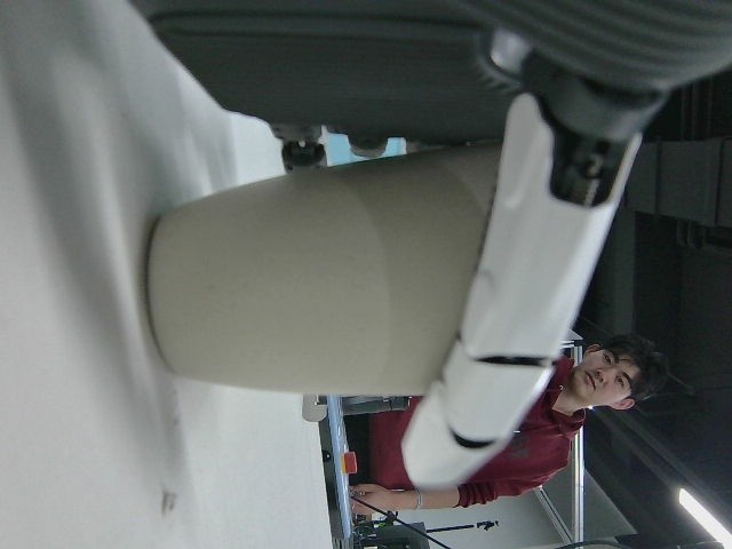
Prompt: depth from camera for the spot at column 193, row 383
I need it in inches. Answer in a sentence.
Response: From where the picture was taken, the spot at column 193, row 383 is about 6.9 inches away.

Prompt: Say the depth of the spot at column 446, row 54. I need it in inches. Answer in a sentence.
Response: The picture puts the spot at column 446, row 54 at a depth of 3.0 inches.

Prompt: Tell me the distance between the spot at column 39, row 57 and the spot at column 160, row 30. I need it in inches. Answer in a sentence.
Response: The spot at column 39, row 57 and the spot at column 160, row 30 sit about 1.6 inches from each other.

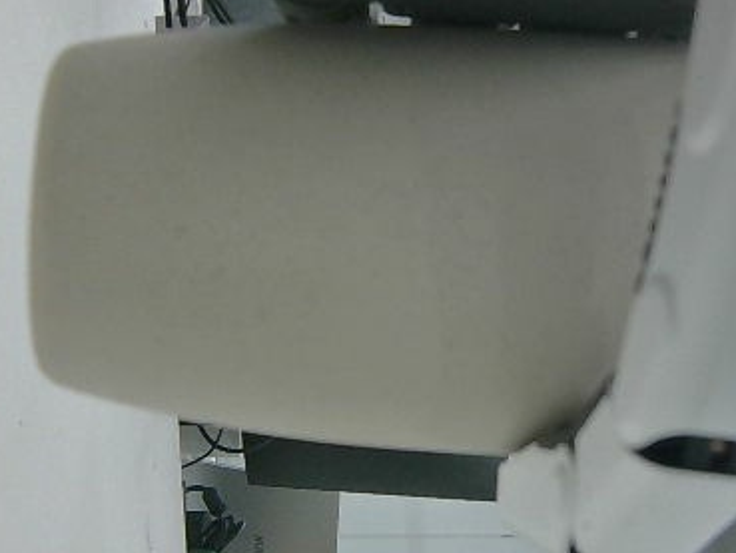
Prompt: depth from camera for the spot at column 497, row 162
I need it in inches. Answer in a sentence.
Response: From where the picture was taken, the spot at column 497, row 162 is about 3.9 inches away.

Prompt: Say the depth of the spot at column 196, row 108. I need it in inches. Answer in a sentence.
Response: The picture puts the spot at column 196, row 108 at a depth of 4.3 inches.

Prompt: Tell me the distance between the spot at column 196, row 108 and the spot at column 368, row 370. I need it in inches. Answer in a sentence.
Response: The spot at column 196, row 108 and the spot at column 368, row 370 sit about 1.4 inches from each other.

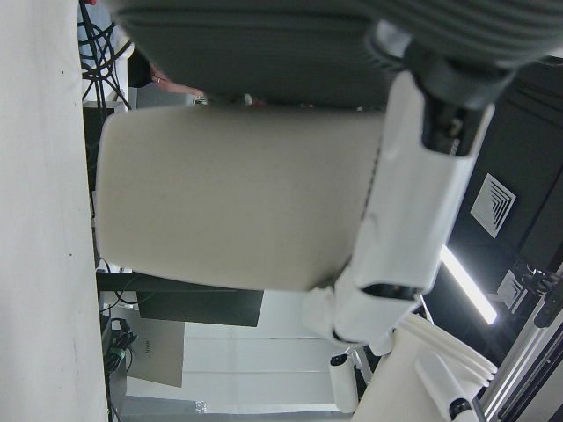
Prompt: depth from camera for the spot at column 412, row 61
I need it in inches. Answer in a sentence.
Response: From where the picture was taken, the spot at column 412, row 61 is about 2.8 inches away.

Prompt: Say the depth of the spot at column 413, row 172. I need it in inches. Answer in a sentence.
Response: The picture puts the spot at column 413, row 172 at a depth of 3.0 inches.

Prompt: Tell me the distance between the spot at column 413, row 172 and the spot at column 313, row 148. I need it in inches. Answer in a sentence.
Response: The spot at column 413, row 172 and the spot at column 313, row 148 sit about 1.2 inches from each other.

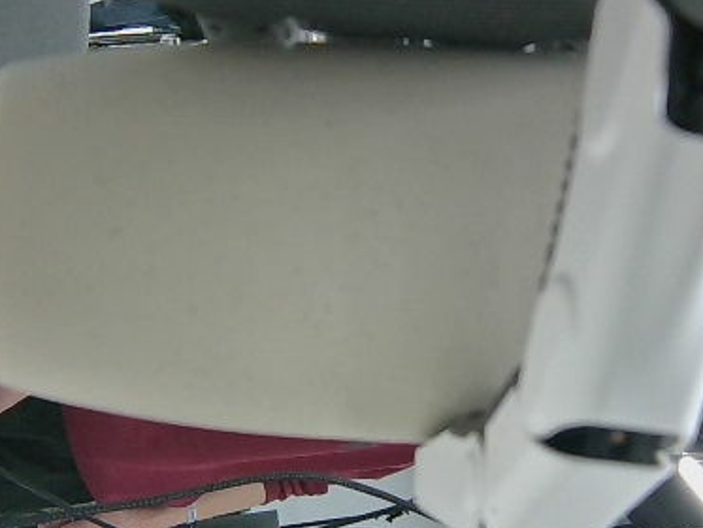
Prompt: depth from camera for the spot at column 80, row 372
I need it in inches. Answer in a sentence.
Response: From where the picture was taken, the spot at column 80, row 372 is about 4.3 inches away.

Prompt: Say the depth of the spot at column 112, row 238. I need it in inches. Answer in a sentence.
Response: The picture puts the spot at column 112, row 238 at a depth of 4.1 inches.

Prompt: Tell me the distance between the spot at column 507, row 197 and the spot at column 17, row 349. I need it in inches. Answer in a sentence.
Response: The spot at column 507, row 197 and the spot at column 17, row 349 sit about 2.5 inches from each other.

